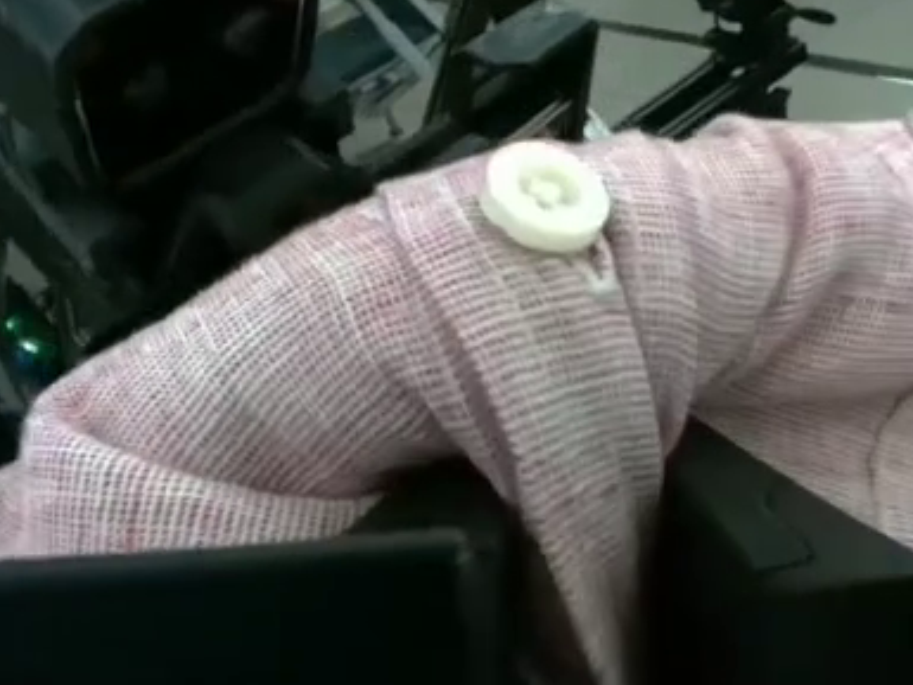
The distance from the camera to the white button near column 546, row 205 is 7.3 cm.
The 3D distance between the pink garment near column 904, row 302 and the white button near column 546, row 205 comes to 5.0 cm.
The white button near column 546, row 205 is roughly 1.2 cm across.
